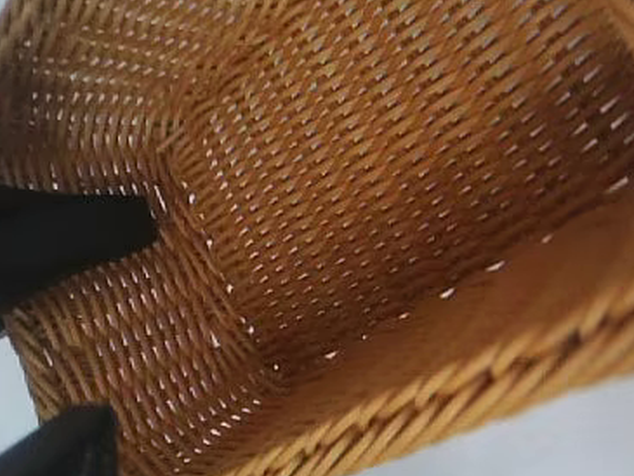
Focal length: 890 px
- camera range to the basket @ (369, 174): 0.367 meters.
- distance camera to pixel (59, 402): 0.359 meters.
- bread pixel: Can't see any bread.
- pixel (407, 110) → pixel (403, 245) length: 0.054 meters.
